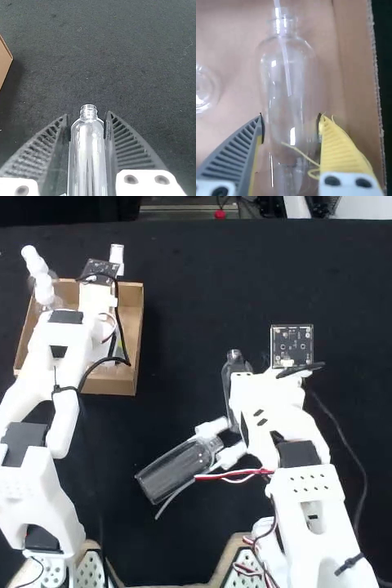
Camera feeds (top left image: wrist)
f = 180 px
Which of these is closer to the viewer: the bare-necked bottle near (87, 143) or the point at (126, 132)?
The point at (126, 132).

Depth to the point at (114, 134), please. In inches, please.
4.3in.

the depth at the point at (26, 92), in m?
0.261m.

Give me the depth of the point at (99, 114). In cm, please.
23.6cm.

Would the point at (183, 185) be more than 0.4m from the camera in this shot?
Nope.

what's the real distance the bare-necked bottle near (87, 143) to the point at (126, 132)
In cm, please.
3.4cm.

